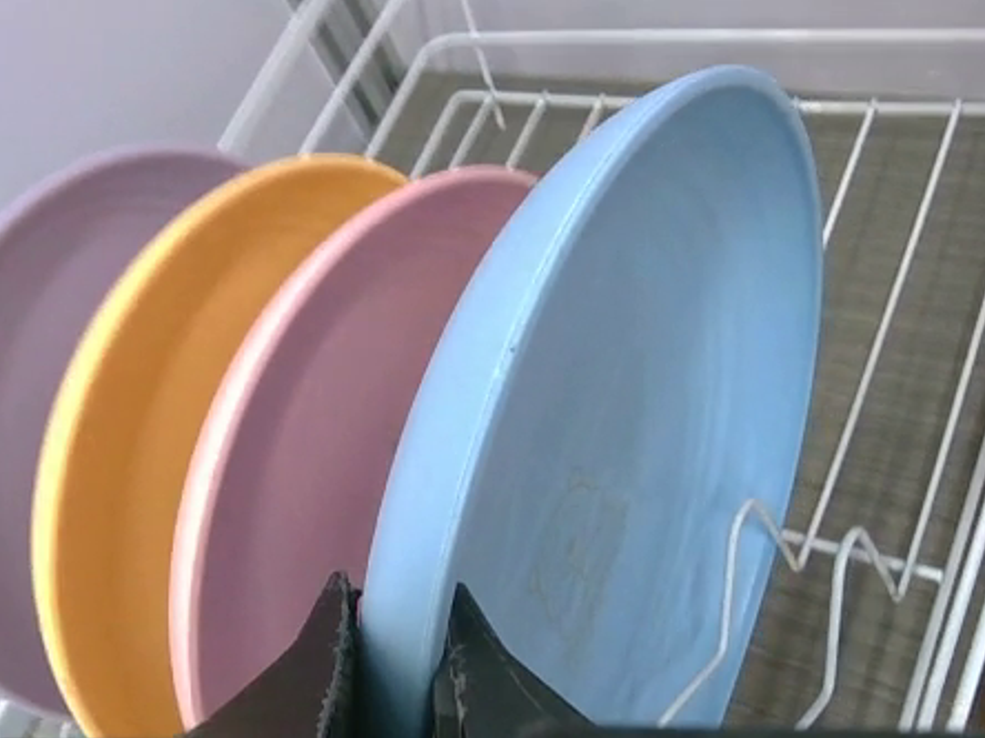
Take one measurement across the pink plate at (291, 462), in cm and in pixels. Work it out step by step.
Physical span ≈ 12.7 cm
Opposite edges: (187, 723), (421, 180)
Span in the image = sqrt((421 - 187)^2 + (723 - 180)^2) = 591 px
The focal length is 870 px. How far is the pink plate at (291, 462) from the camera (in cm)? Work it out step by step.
Depth = focal length * physical span / span in the image = 870 * 12.7 / 591 = 18.7 cm
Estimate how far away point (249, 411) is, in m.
0.175
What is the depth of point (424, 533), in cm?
11.1
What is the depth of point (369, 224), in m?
0.185
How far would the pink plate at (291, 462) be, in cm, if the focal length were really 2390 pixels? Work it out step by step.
Depth = focal length * physical span / span in the image = 2390 * 12.7 / 591 = 51.4 cm
